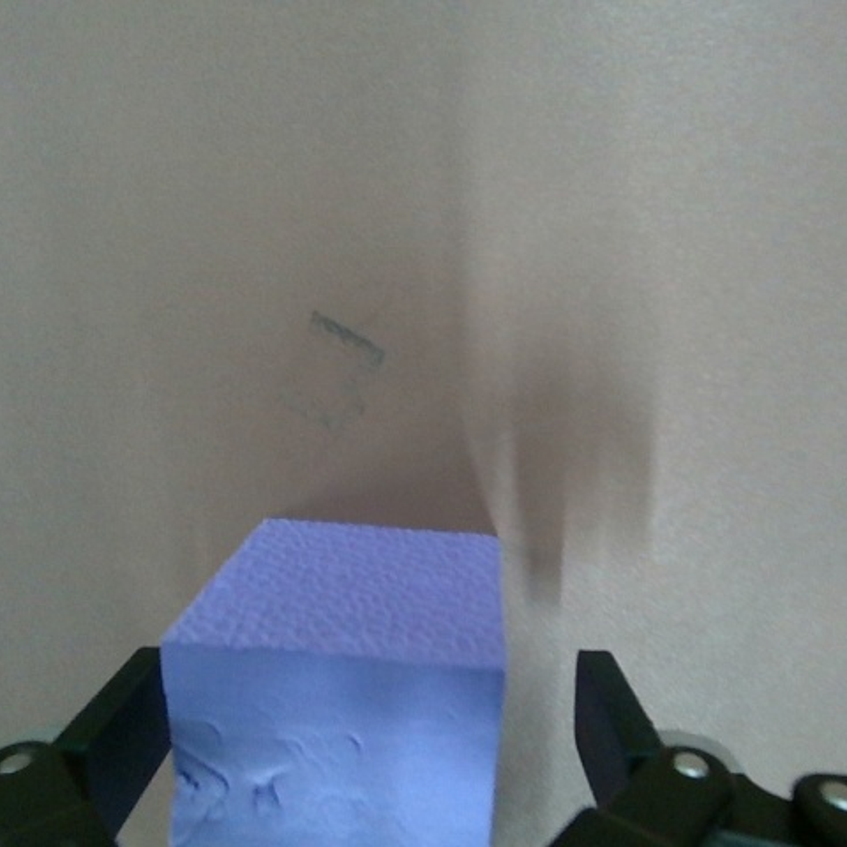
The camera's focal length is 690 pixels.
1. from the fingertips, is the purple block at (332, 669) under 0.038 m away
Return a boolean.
false
